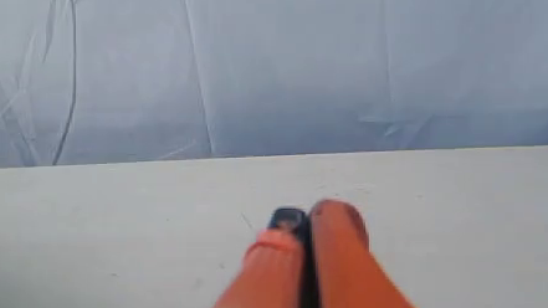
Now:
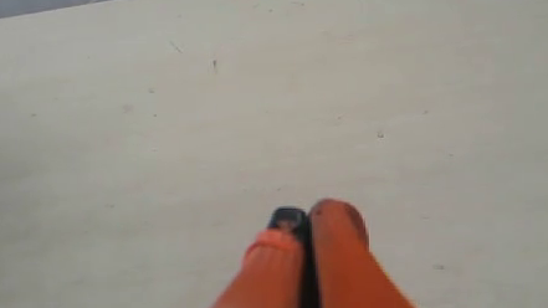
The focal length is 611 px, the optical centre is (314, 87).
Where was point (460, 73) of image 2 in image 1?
[515, 301]
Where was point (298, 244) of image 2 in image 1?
on the gripper
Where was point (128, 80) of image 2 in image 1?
[198, 252]
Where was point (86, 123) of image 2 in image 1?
[156, 294]
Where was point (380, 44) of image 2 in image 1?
[438, 252]
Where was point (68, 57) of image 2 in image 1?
[146, 218]
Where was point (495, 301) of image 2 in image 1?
out of view
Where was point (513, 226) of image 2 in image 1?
out of view
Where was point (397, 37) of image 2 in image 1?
[454, 248]
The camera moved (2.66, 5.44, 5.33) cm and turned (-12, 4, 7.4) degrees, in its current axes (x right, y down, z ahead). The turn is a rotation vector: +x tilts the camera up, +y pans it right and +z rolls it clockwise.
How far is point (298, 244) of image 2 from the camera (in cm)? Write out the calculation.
Same point in image 1: it moves with the camera, so can't triangulate
Estimated depth ≈ 9.7 cm
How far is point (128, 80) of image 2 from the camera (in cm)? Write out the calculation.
Same point in image 1: (198, 252)
Lens distortion: small
Corrected for the turn = (198, 252) rotated by (12, -4, -7.4) degrees = (172, 138)
Shift in y = 138 - 80 = 58 px
Pixels from centre = 138 - 87 = 51 px
Depth = (focal length × move down - pixels from centre × move ahead) / shift = (611 × 5.44 - 51 × 5.33) / 58 = (3323.84 - 271.83) / 58 = 3052.01 / 58 = 52.6 cm
